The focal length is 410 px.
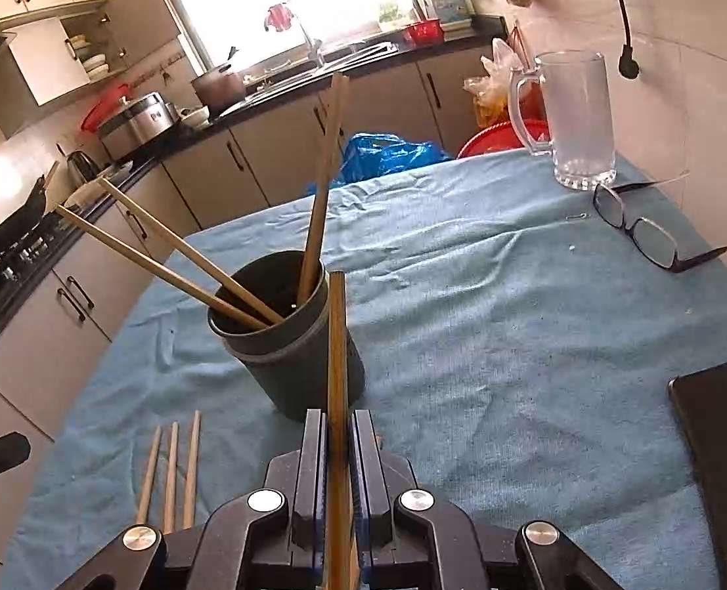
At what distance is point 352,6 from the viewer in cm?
156.7

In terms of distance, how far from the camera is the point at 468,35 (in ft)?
3.769

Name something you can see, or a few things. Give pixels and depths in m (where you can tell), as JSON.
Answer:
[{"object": "black holder", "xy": [286, 369], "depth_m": 0.244}, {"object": "glass mug", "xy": [575, 119]}, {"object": "blue towel", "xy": [503, 336], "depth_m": 0.291}]

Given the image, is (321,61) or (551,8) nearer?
(551,8)

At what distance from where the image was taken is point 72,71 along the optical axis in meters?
1.245

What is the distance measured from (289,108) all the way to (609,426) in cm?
143.8

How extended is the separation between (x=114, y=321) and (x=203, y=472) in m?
1.095

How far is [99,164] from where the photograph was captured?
1688 millimetres

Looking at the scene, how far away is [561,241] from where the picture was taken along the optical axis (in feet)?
1.140

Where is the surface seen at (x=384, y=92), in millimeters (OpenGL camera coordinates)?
(85, 715, -1295)

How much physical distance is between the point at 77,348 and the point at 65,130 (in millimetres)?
1316

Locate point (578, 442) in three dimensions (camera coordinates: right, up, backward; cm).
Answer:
(13.2, -8.6, -20.7)

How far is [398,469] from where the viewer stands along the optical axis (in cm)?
9.3

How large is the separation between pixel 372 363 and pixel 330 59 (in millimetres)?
1735

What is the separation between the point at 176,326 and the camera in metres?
0.445

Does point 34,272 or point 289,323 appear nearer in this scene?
point 289,323

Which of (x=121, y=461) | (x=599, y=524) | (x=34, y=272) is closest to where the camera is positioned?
(x=599, y=524)

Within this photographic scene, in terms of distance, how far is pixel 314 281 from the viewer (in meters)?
0.254
